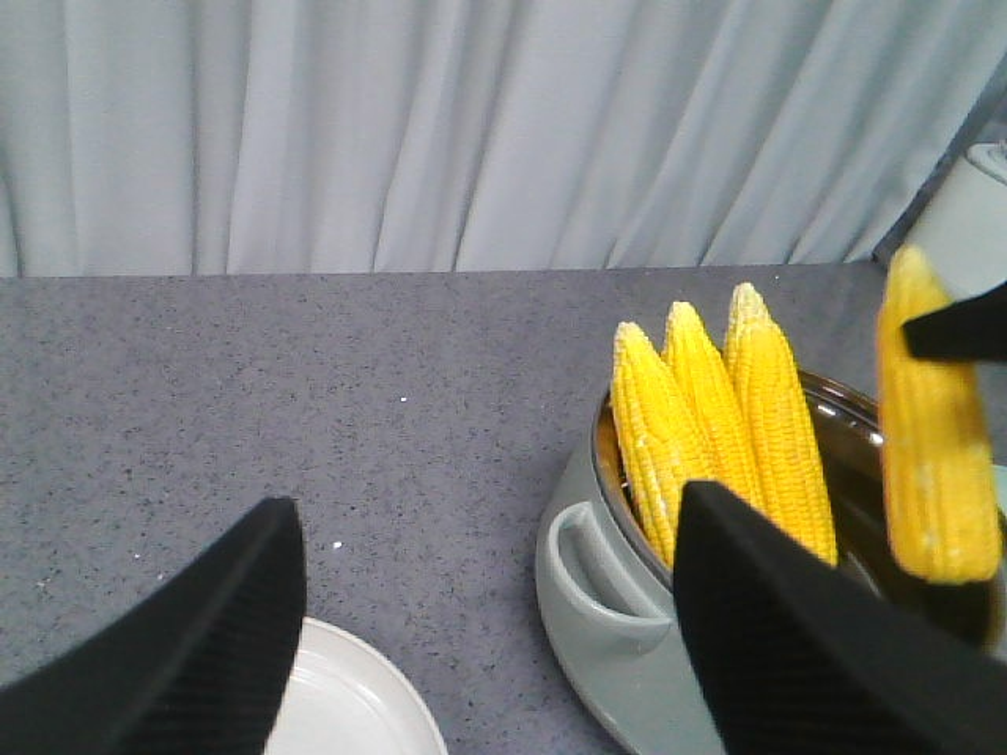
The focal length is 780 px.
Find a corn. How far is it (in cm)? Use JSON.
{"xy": [946, 538], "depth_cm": 29.1}
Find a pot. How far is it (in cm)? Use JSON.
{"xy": [603, 582], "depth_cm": 37.7}
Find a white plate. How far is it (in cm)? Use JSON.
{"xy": [348, 700], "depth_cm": 40.0}
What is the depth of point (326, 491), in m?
0.522
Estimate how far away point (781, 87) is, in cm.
77.2
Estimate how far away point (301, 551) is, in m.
0.116
